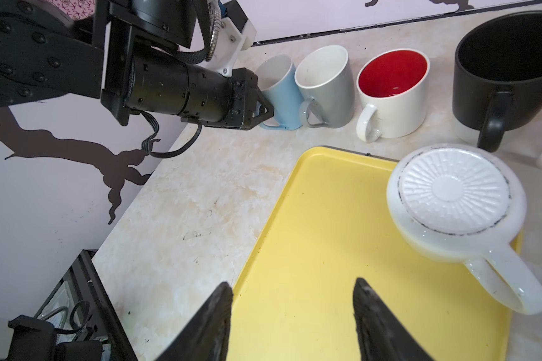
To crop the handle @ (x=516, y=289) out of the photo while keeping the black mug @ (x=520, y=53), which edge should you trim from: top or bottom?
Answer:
Bottom
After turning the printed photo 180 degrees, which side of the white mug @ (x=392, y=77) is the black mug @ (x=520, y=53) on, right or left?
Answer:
Left
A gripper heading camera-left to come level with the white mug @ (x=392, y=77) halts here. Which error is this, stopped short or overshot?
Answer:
Overshot
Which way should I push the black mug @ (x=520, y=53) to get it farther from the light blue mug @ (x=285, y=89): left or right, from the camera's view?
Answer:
Right
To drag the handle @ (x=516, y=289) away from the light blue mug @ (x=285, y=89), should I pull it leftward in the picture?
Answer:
No
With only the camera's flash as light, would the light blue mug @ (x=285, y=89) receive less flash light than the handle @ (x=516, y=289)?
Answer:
Yes
